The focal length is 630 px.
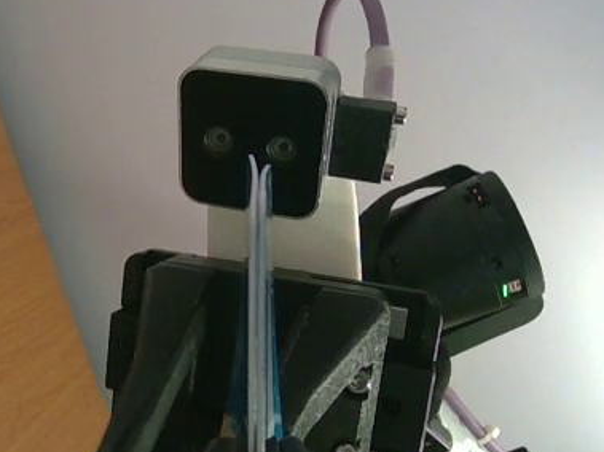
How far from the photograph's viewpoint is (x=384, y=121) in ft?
0.578

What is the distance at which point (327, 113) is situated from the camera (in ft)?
0.548

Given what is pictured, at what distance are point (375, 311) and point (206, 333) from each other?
0.047 metres

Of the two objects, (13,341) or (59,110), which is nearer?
(13,341)

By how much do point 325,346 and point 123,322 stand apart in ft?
0.251

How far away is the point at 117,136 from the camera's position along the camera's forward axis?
804 millimetres

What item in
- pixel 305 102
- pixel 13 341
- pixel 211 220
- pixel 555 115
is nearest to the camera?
pixel 305 102

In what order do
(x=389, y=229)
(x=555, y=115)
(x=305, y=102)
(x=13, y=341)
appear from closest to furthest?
1. (x=305, y=102)
2. (x=389, y=229)
3. (x=13, y=341)
4. (x=555, y=115)

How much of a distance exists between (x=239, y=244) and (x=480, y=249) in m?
0.103

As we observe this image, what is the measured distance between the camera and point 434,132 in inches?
30.75

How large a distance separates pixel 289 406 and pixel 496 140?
702mm

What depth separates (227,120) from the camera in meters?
0.171

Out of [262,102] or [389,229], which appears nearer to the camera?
[262,102]

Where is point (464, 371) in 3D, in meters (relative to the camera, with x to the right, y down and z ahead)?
(0.208, 0.188, 0.818)

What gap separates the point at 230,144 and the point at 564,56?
2.265 ft

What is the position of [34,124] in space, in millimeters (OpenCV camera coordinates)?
(-357, -135, 806)

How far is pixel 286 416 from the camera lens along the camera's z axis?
129 millimetres

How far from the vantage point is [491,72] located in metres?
0.767

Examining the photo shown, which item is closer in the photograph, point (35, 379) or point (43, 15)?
point (35, 379)

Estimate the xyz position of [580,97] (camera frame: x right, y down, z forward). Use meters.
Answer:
(0.324, -0.149, 0.765)

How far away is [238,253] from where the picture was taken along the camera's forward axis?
0.197m

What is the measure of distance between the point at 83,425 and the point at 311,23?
0.564 meters

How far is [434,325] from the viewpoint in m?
0.189
